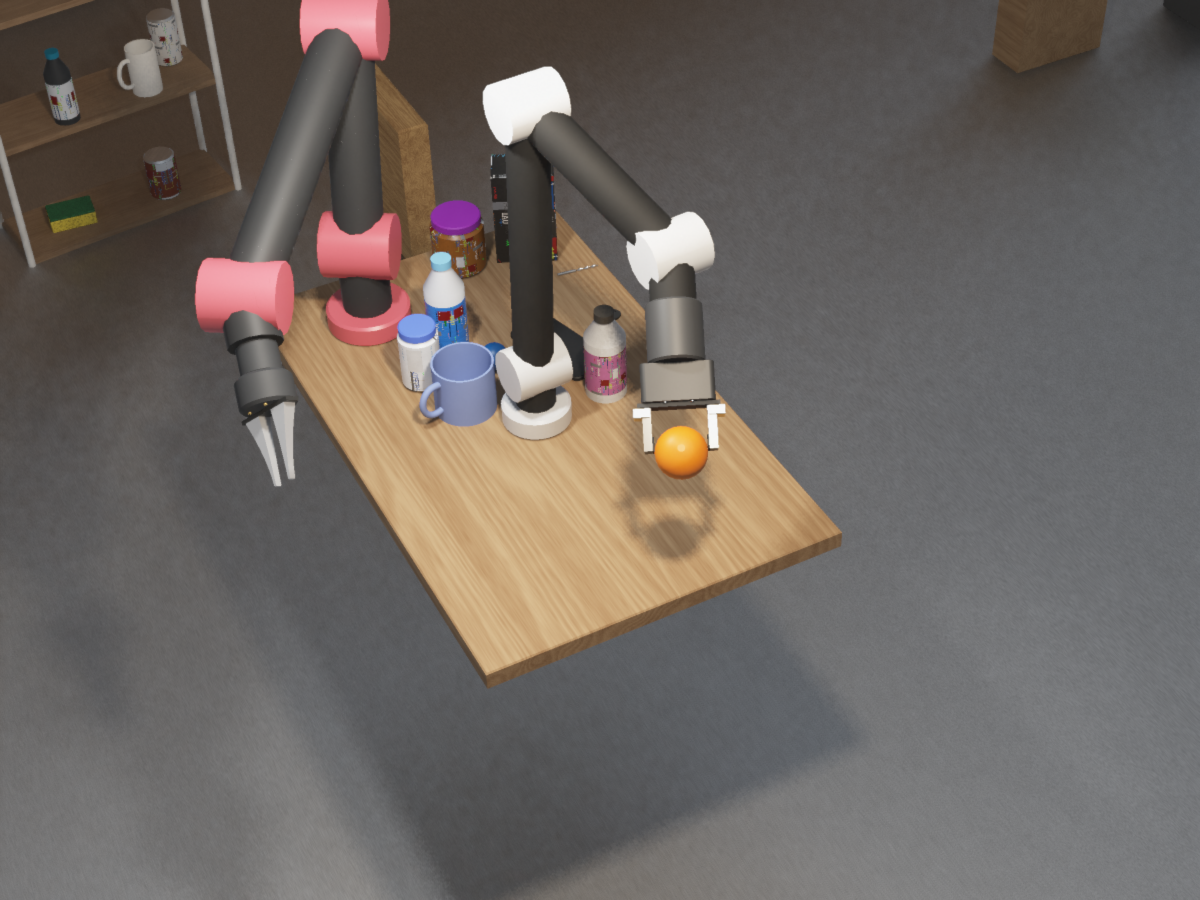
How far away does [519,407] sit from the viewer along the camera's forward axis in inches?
108.05

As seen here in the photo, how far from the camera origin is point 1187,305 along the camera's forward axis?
4.235 meters

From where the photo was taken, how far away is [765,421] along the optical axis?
3.981 meters

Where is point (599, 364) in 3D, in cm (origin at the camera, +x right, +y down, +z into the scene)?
(-0.1, -12.3, 275.4)

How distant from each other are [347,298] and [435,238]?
0.620 ft

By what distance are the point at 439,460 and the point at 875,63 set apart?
270.7cm

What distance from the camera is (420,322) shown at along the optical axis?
278.3 centimetres

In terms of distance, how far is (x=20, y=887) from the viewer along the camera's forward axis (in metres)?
3.159

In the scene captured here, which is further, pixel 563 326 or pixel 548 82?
pixel 563 326

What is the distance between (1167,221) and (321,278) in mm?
1977

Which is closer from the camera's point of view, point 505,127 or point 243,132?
point 505,127

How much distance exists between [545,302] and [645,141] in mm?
2260

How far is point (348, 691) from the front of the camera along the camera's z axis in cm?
345.9

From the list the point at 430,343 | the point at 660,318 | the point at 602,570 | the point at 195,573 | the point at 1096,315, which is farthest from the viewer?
the point at 1096,315

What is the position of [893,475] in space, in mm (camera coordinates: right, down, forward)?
(592, 51, 3848)

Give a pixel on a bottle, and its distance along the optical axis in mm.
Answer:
(446, 301), 2809 mm

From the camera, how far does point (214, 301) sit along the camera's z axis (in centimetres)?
251.3

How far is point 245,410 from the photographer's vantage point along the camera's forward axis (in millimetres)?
2501
